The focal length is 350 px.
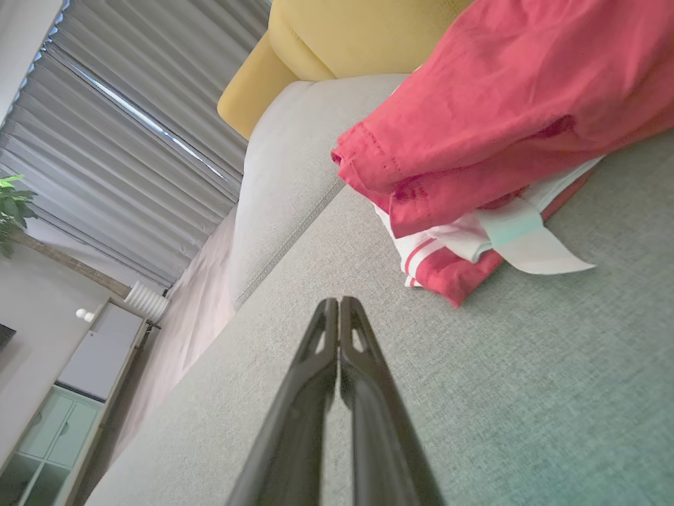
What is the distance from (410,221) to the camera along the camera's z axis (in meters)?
0.156

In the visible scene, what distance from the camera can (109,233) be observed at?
359.5 centimetres

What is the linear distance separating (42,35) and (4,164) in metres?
1.225

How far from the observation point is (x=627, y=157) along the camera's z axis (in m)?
0.155

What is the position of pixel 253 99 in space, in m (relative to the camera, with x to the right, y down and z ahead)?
(-0.607, -1.114, 2.601)

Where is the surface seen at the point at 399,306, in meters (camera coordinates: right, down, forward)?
(0.037, 0.032, 0.203)

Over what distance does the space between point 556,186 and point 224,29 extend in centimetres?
368.2

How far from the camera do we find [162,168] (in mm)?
3468

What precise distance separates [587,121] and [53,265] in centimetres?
395.0

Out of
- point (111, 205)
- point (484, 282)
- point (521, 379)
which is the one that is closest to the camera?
point (521, 379)

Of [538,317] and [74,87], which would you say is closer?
[538,317]

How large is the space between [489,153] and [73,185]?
13.812 feet

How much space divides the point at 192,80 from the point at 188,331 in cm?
233.5

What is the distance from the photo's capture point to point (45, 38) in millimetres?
2850

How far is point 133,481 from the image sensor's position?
0.361 metres

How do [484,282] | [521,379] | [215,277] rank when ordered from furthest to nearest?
[215,277] → [484,282] → [521,379]

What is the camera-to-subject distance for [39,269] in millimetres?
2918

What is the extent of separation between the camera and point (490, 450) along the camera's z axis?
0.126m

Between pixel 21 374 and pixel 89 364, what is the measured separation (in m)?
0.470

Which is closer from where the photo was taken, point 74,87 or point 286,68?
point 286,68

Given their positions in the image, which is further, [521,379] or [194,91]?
[194,91]

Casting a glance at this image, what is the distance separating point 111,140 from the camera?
329.0cm

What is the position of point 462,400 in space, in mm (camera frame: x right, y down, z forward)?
(54, 64, 144)
